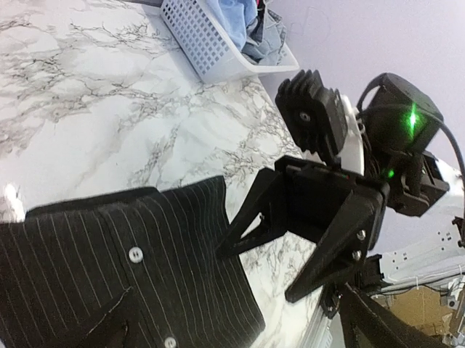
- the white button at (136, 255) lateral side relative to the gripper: left
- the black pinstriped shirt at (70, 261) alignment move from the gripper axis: left by 126 mm; down by 30 mm
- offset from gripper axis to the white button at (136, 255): left by 83 mm; down by 44 mm
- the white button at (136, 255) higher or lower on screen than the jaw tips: higher
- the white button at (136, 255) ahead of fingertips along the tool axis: 75 mm
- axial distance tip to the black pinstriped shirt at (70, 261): 45 mm
